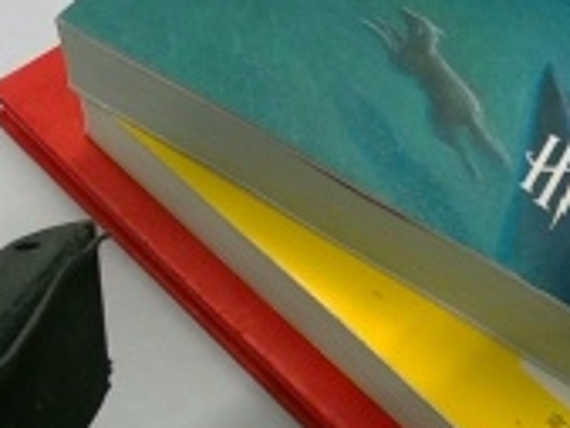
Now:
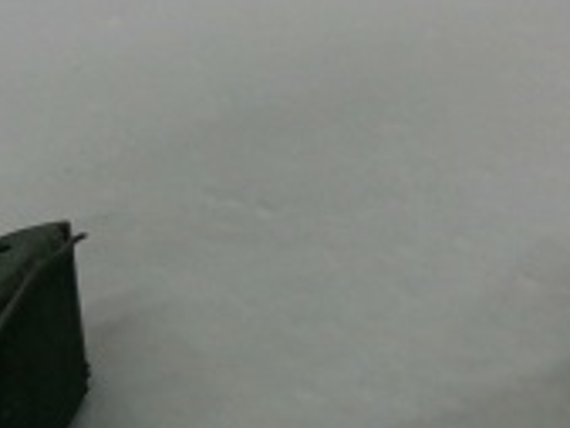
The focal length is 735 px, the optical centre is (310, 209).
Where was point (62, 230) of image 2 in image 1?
on the gripper
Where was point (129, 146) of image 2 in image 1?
out of view
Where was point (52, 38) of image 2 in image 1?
out of view
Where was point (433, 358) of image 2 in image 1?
out of view
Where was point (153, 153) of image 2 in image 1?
out of view
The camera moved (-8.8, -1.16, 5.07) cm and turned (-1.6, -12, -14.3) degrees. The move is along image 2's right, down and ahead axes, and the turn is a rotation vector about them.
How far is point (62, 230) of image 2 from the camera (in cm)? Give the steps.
In image 1: it moves with the camera, so can't triangulate
Depth by eye ≈ 8.5 cm
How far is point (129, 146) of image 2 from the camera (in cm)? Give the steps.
In image 1: out of view, so can't triangulate
Depth by eye ≈ 12.0 cm
